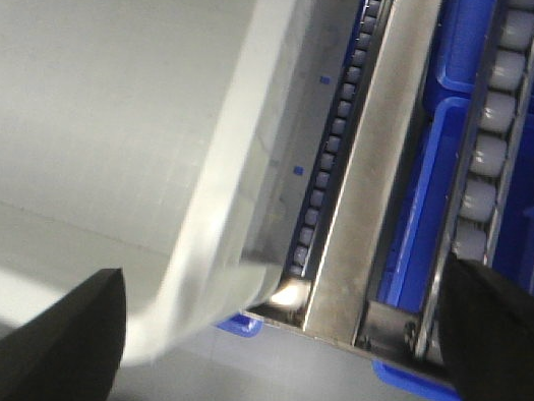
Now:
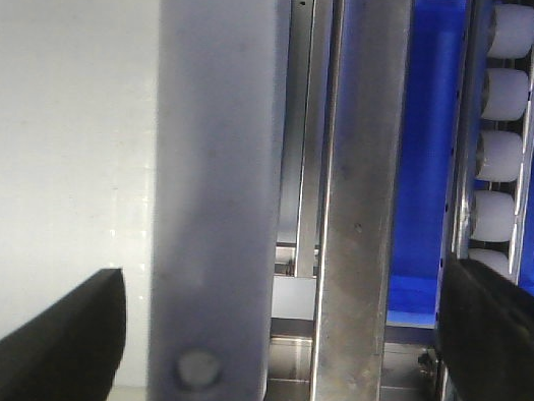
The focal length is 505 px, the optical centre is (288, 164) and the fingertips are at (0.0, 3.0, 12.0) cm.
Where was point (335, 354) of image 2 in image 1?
[335, 262]
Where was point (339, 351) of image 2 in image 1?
[339, 260]
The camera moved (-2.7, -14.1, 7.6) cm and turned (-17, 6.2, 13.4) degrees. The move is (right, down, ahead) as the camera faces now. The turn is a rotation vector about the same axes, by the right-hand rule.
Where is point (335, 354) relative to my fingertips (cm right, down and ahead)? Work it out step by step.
Match in image 1: (335, 262)
Lens distortion: small
Corrected for the turn = (335, 262) rotated by (17, -6.2, -13.4) degrees = (284, 105)
Disparity in y = 105 - 354 = -249 px
Pixels from centre = 105 - 164 = -59 px
Depth = (focal length * move down - pixels from centre * move ahead) / disparity = (505 * (-14.1) - (-59) * 7.6) / (-249) = (-7120.5 - (-448.4)) / (-249) = -6672.1 / (-249) = 26.8 cm
Right of the camera = (x - centre x) * depth / focal length = (335 - 288) * 26.8 / 505 = 2.5 cm
Down from the camera = (y - centre y) * depth / focal length = (354 - 164) * 26.8 / 505 = 10.1 cm
From the fingertips = (right, down, depth) - fingertips = (2.5, 10.1, 26.8) - (0.0, 3.0, 12.0) = (2.5, 7.1, 14.8) cm
Between the fingers? no
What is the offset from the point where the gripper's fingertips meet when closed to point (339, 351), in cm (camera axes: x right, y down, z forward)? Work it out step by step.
Match in image 1: (339, 260)
Lens distortion: small
Corrected for the turn = (339, 260) rotated by (17, -6.2, -13.4) degrees = (287, 102)
Disparity in y = 102 - 351 = -249 px
Pixels from centre = 102 - 164 = -62 px
Depth = (focal length * move down - pixels from centre * move ahead) / disparity = (505 * (-14.1) - (-62) * 7.6) / (-249) = (-7120.5 - (-471.2)) / (-249) = -6649.3 / (-249) = 26.7 cm
Right of the camera = (x - centre x) * depth / focal length = (339 - 288) * 26.7 / 505 = 2.7 cm
Down from the camera = (y - centre y) * depth / focal length = (351 - 164) * 26.7 / 505 = 9.9 cm
From the fingertips = (right, down, depth) - fingertips = (2.7, 9.9, 26.7) - (0.0, 3.0, 12.0) = (2.7, 6.9, 14.7) cm
Between the fingers? no
